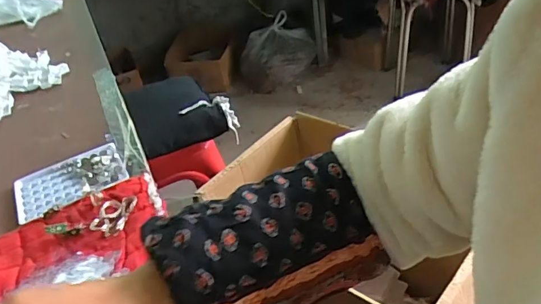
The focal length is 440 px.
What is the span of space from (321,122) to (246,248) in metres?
0.694

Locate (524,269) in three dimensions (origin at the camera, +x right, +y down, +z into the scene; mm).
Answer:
(123, 57, 208)

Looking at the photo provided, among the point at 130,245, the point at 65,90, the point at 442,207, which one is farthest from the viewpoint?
the point at 65,90

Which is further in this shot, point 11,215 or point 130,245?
point 11,215

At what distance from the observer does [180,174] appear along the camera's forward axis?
1.081 meters

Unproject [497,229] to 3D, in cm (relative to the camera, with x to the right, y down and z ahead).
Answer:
(11.6, 4.0, 22.0)

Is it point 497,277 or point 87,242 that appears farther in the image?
point 87,242

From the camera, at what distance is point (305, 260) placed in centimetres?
31.5

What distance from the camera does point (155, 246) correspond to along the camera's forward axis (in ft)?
0.961

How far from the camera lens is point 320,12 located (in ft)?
6.499

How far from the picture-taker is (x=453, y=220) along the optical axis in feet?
0.940

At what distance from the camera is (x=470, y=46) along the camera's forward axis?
1625mm

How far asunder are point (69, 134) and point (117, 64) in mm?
1569

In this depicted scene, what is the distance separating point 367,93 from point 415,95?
1.706 m

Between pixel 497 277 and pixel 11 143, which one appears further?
pixel 11 143

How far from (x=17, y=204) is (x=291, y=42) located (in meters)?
1.631

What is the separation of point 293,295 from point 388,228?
8.5cm

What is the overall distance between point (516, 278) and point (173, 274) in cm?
19.2

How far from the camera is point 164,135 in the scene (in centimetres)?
100.4

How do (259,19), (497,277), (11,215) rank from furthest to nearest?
(259,19)
(11,215)
(497,277)

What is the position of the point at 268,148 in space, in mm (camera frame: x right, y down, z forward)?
(-4, -7, 944)

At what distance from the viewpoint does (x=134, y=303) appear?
0.278 meters

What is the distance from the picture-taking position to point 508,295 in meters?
0.216
